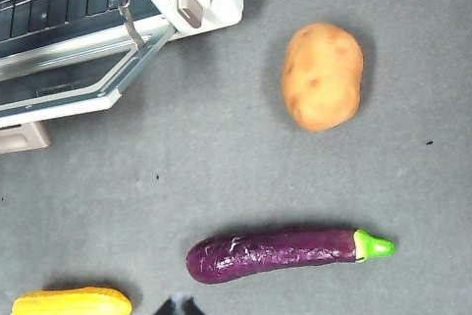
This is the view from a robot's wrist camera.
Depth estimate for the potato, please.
The depth of the potato is 0.353 m.
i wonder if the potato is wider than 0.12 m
no
